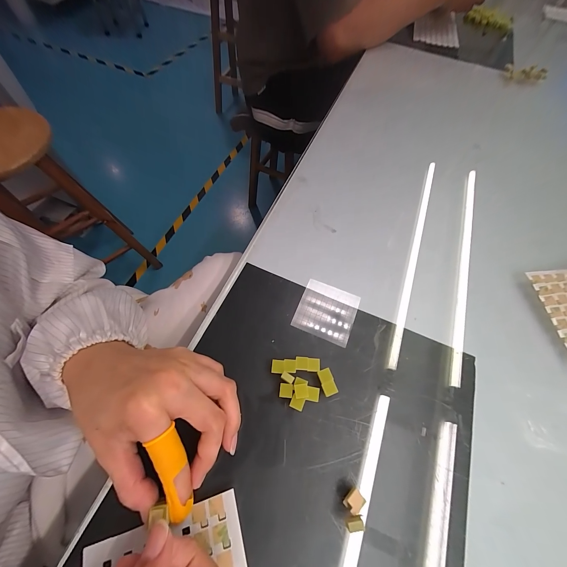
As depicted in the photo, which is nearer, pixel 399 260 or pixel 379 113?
pixel 379 113

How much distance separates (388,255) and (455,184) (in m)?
0.386

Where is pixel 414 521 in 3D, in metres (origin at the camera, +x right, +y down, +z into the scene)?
(0.382, 0.696, 0.721)

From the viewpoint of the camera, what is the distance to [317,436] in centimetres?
19.0

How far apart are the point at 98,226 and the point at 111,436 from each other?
1283 mm

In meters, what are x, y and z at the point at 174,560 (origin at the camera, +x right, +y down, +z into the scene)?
(-0.060, 0.153, 0.137)

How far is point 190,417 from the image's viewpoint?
16.5 cm

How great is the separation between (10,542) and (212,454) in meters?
0.261

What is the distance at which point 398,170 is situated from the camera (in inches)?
36.66

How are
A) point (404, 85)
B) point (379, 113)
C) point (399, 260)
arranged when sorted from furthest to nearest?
point (399, 260)
point (379, 113)
point (404, 85)

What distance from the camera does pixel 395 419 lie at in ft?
2.963

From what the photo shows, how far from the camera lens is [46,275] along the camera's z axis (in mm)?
274

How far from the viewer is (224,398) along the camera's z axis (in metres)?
0.176

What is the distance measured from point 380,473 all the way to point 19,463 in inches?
38.93

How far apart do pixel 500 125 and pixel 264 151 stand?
851 mm

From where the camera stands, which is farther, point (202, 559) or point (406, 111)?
point (406, 111)

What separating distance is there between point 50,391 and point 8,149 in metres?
1.007

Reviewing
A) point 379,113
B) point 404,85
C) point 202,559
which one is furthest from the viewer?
point 379,113

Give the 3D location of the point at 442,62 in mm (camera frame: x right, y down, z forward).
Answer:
(350, -486, 542)

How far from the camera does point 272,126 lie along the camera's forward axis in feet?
2.830

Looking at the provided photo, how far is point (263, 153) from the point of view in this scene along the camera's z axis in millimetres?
1170

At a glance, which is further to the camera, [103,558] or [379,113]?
[379,113]

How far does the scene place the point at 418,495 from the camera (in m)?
0.752
